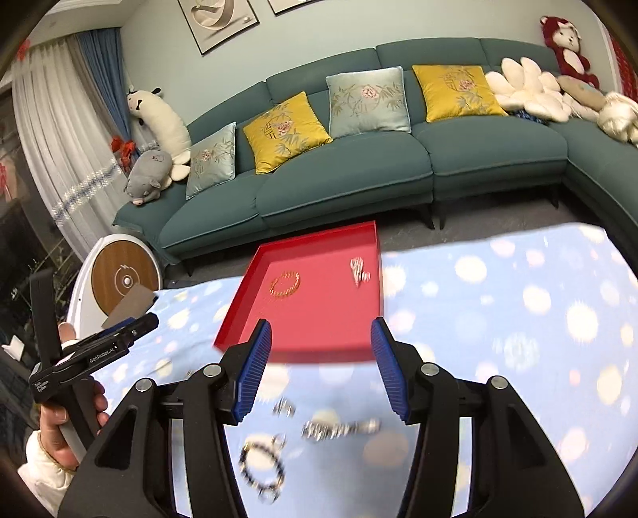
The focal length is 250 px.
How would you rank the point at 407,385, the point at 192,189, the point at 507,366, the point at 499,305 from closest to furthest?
the point at 407,385 → the point at 507,366 → the point at 499,305 → the point at 192,189

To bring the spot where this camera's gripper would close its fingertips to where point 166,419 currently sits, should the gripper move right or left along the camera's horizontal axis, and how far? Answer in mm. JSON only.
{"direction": "left", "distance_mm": 55}

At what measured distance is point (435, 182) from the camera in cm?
77.8

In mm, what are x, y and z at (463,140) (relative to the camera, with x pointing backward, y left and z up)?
(-713, -529, 432)

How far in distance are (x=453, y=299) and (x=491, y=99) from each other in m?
1.132

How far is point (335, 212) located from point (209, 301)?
58.6 cm

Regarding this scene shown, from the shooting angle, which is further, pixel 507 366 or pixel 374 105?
pixel 374 105

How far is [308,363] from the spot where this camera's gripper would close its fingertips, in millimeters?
197

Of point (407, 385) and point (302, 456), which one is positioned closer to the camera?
point (407, 385)

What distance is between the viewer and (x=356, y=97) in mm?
992

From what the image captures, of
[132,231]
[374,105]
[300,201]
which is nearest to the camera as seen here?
[300,201]

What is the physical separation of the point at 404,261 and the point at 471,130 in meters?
0.763

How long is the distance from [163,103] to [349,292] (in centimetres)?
205.3

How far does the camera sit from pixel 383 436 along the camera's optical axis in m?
0.201

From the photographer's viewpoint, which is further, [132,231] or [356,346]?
[132,231]

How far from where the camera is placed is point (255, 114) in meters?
1.316

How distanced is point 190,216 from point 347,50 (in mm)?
1331

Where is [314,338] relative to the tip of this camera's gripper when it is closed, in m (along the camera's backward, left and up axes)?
(-0.207, 0.008, -0.078)

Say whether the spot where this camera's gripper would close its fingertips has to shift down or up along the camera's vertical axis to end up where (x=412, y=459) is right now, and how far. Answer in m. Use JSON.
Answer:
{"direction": "down", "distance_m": 0.164}

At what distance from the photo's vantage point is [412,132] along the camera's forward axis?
929 millimetres

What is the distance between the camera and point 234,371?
0.077m

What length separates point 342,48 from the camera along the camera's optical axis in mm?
1077

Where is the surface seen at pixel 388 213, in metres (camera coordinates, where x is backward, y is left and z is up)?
(-1.179, -0.345, 0.223)

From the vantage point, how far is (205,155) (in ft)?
4.146

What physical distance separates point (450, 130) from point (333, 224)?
750 millimetres

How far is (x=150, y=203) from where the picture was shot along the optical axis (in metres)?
1.181

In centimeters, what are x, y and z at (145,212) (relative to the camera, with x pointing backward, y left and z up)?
(-114.9, 100.9, 26.9)
